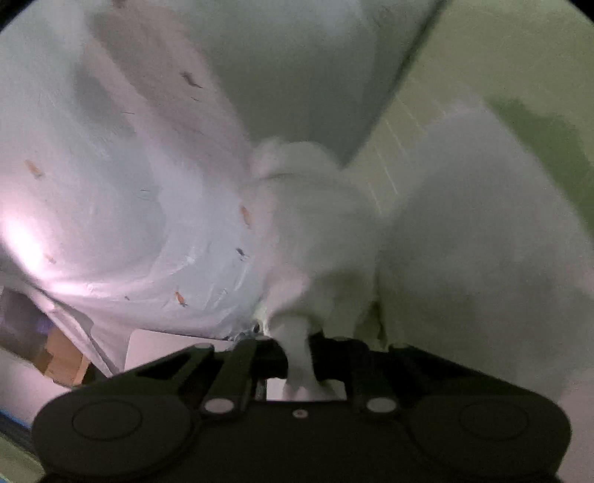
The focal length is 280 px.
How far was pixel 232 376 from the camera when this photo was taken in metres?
0.07

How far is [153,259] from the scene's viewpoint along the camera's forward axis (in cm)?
59.1

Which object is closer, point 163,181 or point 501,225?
point 501,225

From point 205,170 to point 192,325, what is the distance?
1.782 feet

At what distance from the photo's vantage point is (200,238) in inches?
22.16

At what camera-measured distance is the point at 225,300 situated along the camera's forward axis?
0.72m

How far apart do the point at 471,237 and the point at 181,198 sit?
47.7 cm

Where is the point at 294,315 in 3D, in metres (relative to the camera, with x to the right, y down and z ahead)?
(-0.003, 0.022, 0.109)

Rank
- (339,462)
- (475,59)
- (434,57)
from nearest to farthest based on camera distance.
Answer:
(339,462), (475,59), (434,57)

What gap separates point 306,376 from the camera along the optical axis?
0.09 metres

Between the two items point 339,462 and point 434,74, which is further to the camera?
point 434,74

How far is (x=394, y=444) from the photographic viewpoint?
4.3 cm

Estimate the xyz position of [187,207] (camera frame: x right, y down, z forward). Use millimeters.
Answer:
(-224, -101, 501)

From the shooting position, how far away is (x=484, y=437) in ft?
0.13

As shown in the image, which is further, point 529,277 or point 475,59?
point 475,59

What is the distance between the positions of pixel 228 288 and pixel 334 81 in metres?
0.53

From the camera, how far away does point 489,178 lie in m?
0.20

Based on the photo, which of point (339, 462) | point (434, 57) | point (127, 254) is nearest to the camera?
point (339, 462)

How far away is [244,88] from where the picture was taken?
0.36m

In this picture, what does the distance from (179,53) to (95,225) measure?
0.42 metres

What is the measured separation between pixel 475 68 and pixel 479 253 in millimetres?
207

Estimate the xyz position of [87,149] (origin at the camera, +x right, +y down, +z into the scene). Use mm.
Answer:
(-391, -199, 358)

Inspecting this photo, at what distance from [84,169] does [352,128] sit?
0.50 meters
